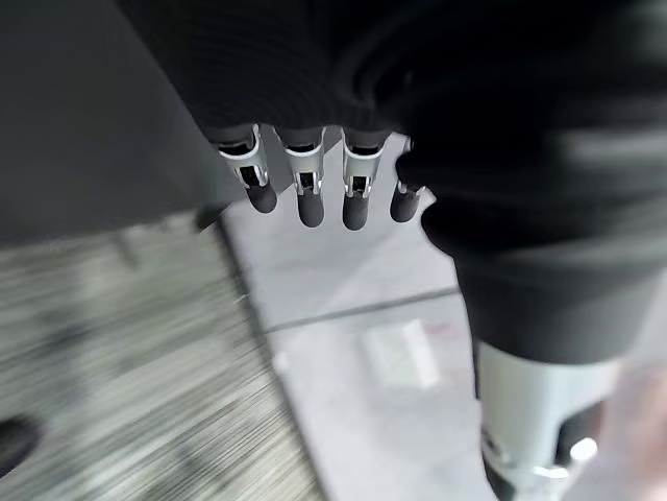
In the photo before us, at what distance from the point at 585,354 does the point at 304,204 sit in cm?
16.0

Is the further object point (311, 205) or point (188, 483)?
point (188, 483)

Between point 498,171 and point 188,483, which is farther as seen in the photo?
point 188,483

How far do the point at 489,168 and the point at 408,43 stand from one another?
0.02 m

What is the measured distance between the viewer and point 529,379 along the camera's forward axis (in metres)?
0.07

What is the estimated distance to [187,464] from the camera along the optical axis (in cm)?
67.3

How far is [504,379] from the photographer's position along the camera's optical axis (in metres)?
0.07

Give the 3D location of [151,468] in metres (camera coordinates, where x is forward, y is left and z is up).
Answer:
(0.631, 0.363, -0.384)

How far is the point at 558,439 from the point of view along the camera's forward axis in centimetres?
7.1

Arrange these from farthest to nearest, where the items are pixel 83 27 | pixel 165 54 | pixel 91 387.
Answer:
pixel 91 387, pixel 83 27, pixel 165 54

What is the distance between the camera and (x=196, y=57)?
7.0 centimetres

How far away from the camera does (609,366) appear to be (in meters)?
0.06

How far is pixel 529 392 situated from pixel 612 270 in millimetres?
29

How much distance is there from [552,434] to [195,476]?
2.633 feet

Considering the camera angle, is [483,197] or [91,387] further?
[91,387]

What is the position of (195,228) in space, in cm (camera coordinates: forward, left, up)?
(79.5, 35.2, 9.9)

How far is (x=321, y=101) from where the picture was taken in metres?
0.08

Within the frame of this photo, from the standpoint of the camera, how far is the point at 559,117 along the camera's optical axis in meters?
0.04

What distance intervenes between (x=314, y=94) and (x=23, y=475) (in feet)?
2.35

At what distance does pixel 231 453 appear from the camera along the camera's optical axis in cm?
73.0

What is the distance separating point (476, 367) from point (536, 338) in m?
0.02

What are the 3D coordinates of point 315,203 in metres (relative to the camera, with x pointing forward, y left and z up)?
(0.195, 0.015, 0.039)

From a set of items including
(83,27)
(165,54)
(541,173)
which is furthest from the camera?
(83,27)
